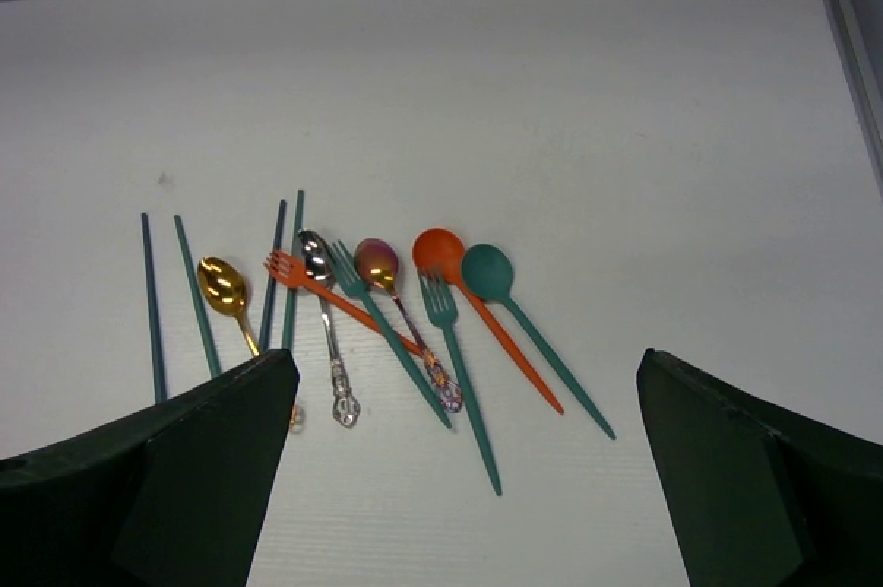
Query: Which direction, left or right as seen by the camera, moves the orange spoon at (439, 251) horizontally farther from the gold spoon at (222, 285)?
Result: right
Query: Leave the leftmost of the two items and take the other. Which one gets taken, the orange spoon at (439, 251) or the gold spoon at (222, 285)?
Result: the orange spoon
